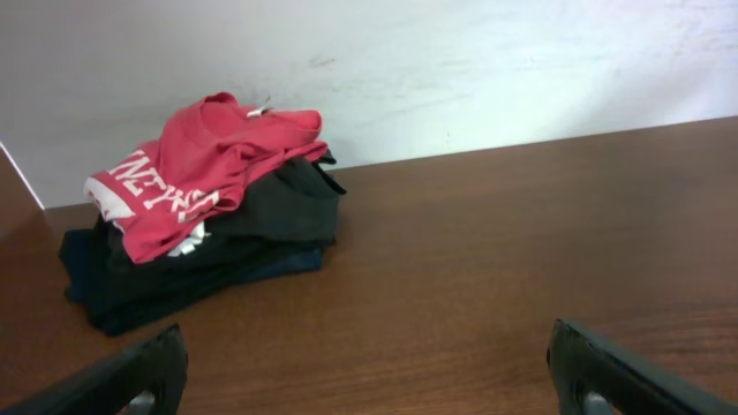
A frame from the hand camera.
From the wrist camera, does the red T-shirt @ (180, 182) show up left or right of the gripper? left
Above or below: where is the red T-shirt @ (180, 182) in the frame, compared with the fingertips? above
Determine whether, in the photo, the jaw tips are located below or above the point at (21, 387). above
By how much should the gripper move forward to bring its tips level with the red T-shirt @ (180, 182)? 28.6 cm
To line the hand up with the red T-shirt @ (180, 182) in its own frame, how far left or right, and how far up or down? left: 19.6 cm, then down: 7.3 cm
